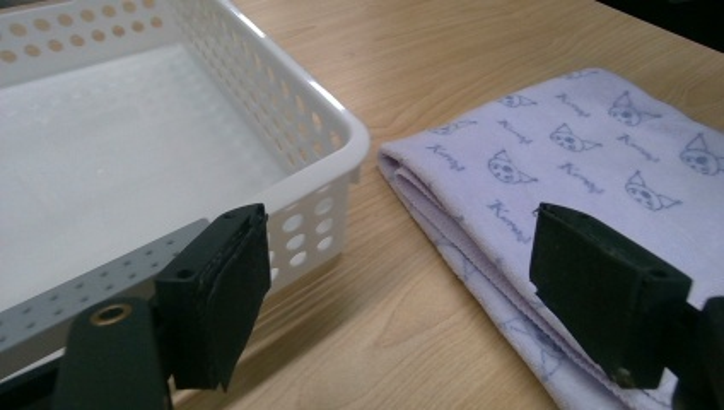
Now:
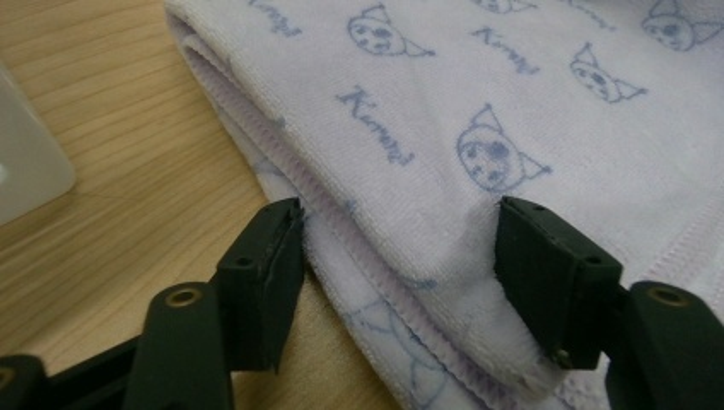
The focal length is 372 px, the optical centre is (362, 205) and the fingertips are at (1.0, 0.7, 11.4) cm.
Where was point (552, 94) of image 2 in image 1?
[613, 206]
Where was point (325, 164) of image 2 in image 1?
[486, 240]
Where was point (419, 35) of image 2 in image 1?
[527, 168]
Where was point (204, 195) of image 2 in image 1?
[406, 257]
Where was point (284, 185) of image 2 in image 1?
[456, 252]
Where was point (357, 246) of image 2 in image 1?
[504, 286]
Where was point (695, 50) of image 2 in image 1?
[720, 175]
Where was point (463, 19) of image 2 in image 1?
[553, 157]
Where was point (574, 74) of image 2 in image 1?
[628, 192]
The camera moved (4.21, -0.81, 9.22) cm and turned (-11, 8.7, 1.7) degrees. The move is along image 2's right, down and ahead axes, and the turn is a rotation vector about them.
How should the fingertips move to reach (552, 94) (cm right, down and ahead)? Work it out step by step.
Same point in image 1: (613, 206)
Lens distortion: small
Corrected for the turn = (613, 206) rotated by (11, -8.7, -1.7) degrees = (541, 130)
Shift in y = 130 − 94 = 36 px
Pixels from centre = 130 − 205 = -75 px
Depth = (focal length × move down − pixels from centre × move ahead) ÷ shift = (372 × (-0.81) − (-75) × 9.22) ÷ 36 = (-301.32 − (-691.5)) ÷ 36 = 390.18 ÷ 36 = 10.8 cm
Right of the camera = (x − centre x) × depth ÷ focal length = (552 − 362) × 10.8 ÷ 372 = 5.5 cm
Down from the camera = (y − centre y) × depth ÷ focal length = (94 − 205) × 10.8 ÷ 372 = -3.2 cm
Offset = (right, down, depth) − fingertips = (5.5, -3.2, 10.8) − (1.0, 0.7, 11.4) = (4.5, -3.9, -0.6) cm
Between the fingers? no
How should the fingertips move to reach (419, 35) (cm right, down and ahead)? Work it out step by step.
Same point in image 1: (527, 168)
Lens distortion: small
Corrected for the turn = (527, 168) rotated by (11, -8.7, -1.7) degrees = (466, 93)
Shift in y = 93 − 35 = 58 px
Pixels from centre = 93 − 205 = -112 px
Depth = (focal length × move down − pixels from centre × move ahead) ÷ shift = (372 × (-0.81) − (-112) × 9.22) ÷ 58 = (-301.32 − (-1032.64)) ÷ 58 = 731.32 ÷ 58 = 12.6 cm
Right of the camera = (x − centre x) × depth ÷ focal length = (419 − 362) × 12.6 ÷ 372 = 1.9 cm
Down from the camera = (y − centre y) × depth ÷ focal length = (35 − 205) × 12.6 ÷ 372 = -5.8 cm
Offset = (right, down, depth) − fingertips = (1.9, -5.8, 12.6) − (1.0, 0.7, 11.4) = (0.9, -6.5, 1.2) cm
Between the fingers? no
